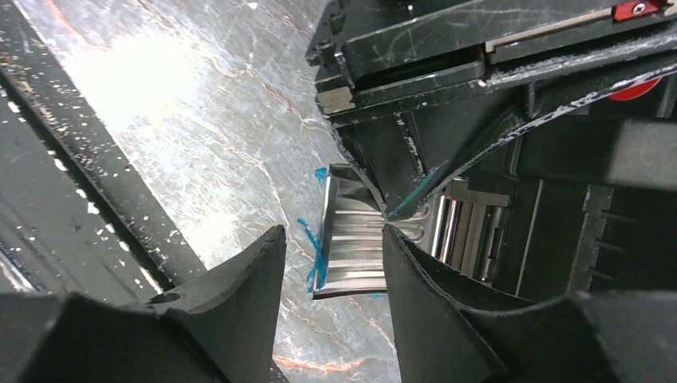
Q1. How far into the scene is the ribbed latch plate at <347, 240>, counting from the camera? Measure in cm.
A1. approx. 16.8 centimeters

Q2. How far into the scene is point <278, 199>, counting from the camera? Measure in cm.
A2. approx. 25.5 centimeters

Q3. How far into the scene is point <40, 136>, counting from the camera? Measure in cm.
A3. approx. 21.6 centimeters

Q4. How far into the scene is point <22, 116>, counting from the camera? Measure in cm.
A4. approx. 21.2 centimeters

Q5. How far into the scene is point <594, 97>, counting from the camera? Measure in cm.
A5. approx. 9.4 centimeters

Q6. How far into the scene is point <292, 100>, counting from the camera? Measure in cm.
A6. approx. 24.6 centimeters

